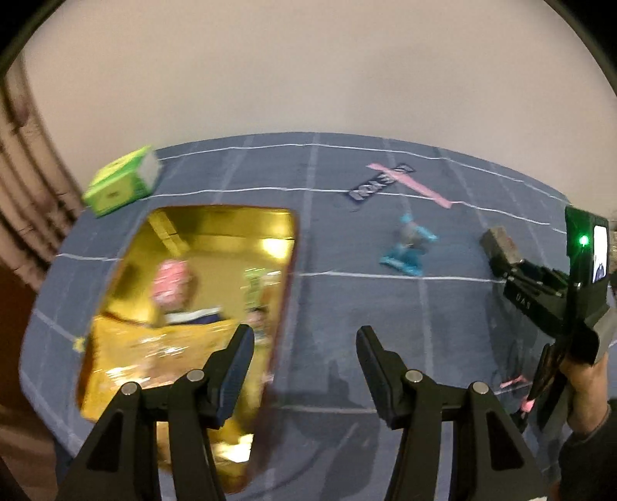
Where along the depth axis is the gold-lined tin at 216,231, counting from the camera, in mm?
255 millimeters.
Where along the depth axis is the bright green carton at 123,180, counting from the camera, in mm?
281 millimeters.
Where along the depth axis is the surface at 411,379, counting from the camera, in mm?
71 millimeters.
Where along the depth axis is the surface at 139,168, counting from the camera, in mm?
286 millimeters.
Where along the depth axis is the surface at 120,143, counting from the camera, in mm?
408 millimeters.
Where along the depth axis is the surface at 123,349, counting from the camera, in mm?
141 millimeters.
